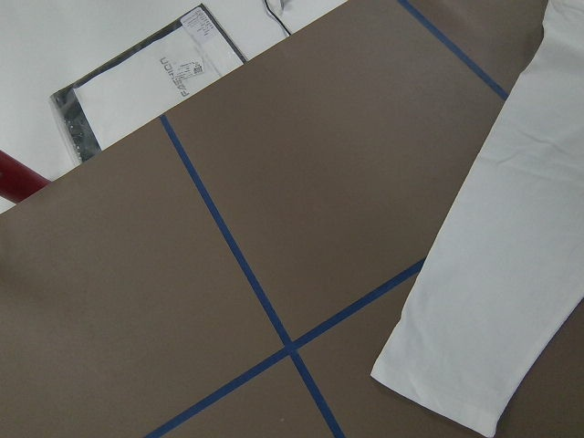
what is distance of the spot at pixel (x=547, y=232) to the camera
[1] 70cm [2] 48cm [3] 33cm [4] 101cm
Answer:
[2]
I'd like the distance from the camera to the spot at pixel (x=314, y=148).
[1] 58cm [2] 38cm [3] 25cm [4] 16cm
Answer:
[1]
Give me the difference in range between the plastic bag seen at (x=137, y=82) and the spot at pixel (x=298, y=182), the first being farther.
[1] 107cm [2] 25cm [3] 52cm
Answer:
[2]
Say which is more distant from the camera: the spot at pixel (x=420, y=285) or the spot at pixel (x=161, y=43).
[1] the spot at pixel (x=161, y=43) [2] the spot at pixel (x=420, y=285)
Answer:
[1]
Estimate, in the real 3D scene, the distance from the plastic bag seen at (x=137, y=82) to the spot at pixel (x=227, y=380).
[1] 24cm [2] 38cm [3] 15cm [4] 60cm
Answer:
[4]
